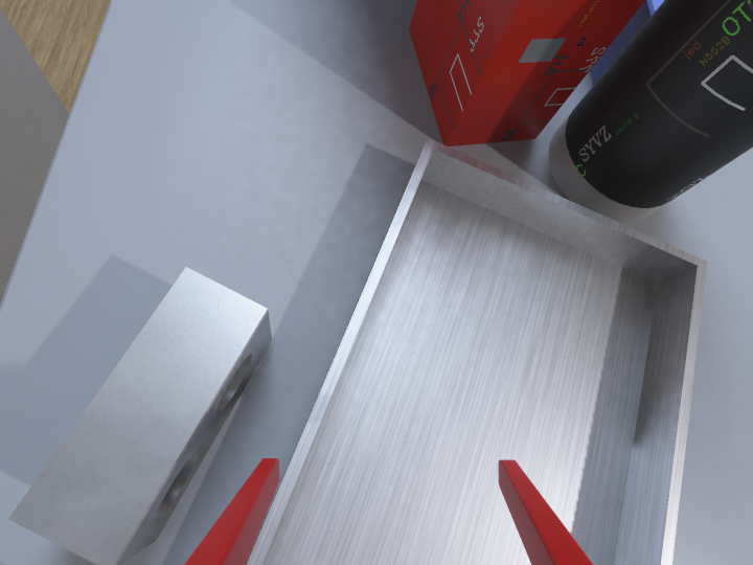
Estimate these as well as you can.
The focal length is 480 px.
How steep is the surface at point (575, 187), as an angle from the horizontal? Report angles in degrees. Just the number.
90
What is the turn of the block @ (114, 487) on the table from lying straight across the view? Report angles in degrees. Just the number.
65
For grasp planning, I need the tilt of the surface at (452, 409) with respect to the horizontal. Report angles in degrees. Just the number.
0
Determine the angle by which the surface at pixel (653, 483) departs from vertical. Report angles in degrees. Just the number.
0
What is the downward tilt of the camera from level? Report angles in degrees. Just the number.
68
